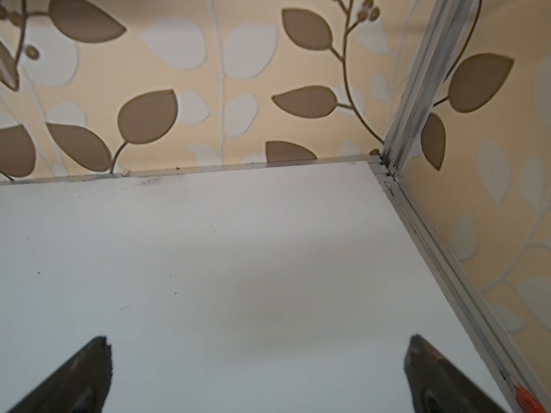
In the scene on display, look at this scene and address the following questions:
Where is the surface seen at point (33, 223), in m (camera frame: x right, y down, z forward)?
(-0.349, 0.023, 0.390)

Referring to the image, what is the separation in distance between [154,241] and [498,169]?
0.450 metres

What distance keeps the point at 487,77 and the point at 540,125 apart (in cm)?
8.9

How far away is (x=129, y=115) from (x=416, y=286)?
0.458 metres

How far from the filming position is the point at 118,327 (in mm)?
307

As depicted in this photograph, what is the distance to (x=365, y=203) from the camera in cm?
45.6

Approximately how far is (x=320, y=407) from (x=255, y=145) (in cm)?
36.5

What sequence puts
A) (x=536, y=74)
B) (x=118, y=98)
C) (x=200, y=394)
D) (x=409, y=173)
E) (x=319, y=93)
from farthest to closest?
(x=409, y=173) → (x=319, y=93) → (x=118, y=98) → (x=536, y=74) → (x=200, y=394)

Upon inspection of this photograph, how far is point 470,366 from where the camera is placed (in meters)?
0.308

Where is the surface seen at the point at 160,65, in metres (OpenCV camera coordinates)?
(-0.163, -0.186, 0.384)

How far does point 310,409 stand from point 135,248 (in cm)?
27.1

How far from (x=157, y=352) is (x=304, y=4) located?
428 millimetres

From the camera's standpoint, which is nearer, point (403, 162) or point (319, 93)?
point (319, 93)

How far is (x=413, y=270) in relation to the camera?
38.0cm

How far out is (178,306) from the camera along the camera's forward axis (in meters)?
0.327

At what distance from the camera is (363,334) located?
1.055ft

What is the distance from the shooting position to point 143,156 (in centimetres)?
47.1

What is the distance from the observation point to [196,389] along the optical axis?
274 millimetres

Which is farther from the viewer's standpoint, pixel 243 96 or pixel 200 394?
pixel 243 96

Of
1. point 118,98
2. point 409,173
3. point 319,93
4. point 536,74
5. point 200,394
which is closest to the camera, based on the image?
point 200,394

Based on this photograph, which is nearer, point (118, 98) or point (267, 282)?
point (267, 282)

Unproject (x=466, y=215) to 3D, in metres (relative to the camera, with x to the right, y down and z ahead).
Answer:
(0.269, 0.011, 0.421)

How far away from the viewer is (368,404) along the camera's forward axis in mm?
278
